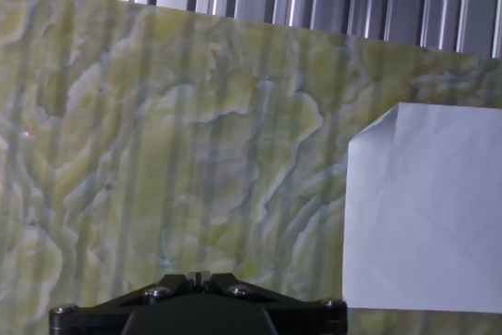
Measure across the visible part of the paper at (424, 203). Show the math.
Physical size ≈ 20.4 cm
Edges: (421, 309), (428, 105)
Size in pixels = √((428 − 421)² + (309 − 105)²) = 204 px
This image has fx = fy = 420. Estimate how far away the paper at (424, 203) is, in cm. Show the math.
Depth = focal length × physical size / size in pixels = 420 × 20.4 / 204 = 42.0 cm
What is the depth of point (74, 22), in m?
0.409
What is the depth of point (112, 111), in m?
0.410
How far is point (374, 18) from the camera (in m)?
0.424
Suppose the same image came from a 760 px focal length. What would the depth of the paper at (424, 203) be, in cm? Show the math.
Depth = focal length × physical size / size in pixels = 760 × 20.4 / 204 = 76.0 cm
